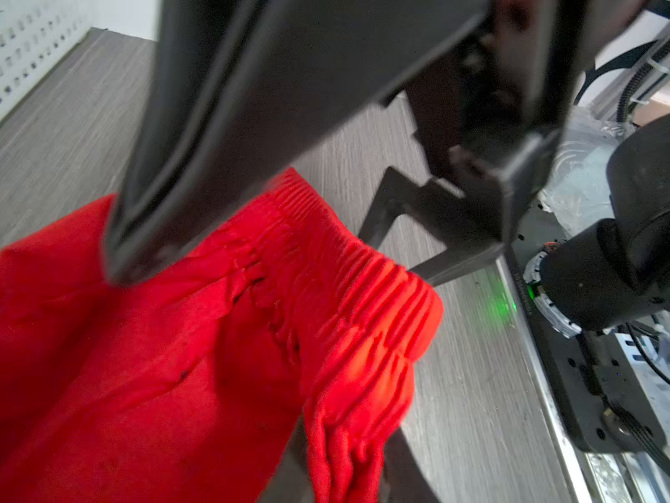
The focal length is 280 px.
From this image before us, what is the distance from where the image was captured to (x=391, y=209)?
0.140m

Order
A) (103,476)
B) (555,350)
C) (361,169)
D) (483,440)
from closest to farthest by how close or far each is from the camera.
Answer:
(103,476) → (483,440) → (555,350) → (361,169)

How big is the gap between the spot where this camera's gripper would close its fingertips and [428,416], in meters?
0.112

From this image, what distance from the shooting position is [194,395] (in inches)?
5.58

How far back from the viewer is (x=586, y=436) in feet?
0.598

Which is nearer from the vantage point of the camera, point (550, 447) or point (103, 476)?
point (103, 476)

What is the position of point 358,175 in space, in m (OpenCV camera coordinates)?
(0.023, -0.070, 0.272)

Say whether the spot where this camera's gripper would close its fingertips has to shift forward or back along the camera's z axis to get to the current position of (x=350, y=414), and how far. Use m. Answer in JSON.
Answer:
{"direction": "back", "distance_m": 0.024}

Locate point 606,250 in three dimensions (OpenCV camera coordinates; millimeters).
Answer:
(171, 0, 172)

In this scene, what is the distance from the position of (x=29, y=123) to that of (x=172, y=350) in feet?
0.740

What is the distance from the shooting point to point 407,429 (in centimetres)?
17.3

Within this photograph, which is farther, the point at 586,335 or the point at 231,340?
the point at 586,335

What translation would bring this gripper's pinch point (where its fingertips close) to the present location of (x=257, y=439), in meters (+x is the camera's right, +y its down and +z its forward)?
(-0.038, 0.034, 0.040)

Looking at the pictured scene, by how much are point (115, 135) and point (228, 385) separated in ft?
0.716

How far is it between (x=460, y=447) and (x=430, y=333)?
0.135 meters

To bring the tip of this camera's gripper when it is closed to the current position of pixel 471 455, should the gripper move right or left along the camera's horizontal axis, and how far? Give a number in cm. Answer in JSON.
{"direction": "right", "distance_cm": 8.2}

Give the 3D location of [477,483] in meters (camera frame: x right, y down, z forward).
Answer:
(0.084, 0.127, 0.167)

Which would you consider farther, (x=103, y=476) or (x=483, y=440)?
(x=483, y=440)

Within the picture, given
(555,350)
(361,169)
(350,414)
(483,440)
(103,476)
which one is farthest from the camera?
(361,169)

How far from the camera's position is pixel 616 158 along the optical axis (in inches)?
5.92

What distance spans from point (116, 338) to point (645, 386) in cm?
35.6

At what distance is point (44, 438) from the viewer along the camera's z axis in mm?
119

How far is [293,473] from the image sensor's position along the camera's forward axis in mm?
62

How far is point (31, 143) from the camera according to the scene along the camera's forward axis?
8.45 inches

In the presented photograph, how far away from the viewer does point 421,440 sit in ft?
0.563

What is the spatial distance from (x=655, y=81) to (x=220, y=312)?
0.641 metres

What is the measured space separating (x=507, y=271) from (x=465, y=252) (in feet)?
0.528
